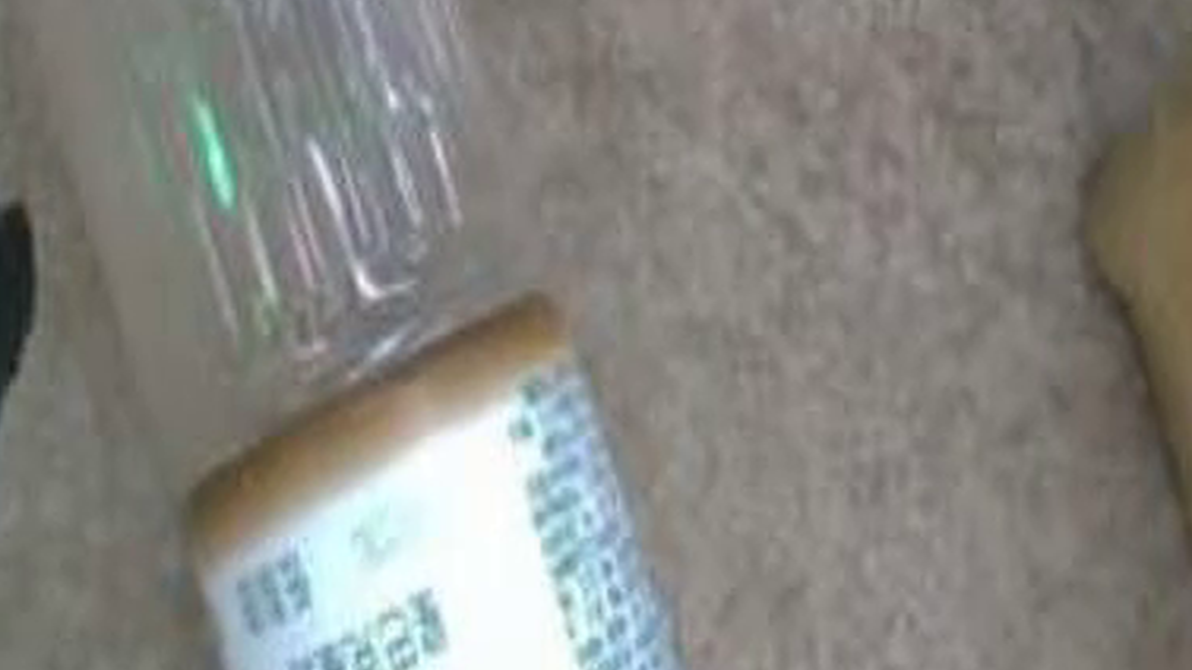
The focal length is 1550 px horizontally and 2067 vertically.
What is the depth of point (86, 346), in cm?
20.2
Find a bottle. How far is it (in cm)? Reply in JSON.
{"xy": [431, 586], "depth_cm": 16.8}
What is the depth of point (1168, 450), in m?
0.28
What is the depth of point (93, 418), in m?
0.20
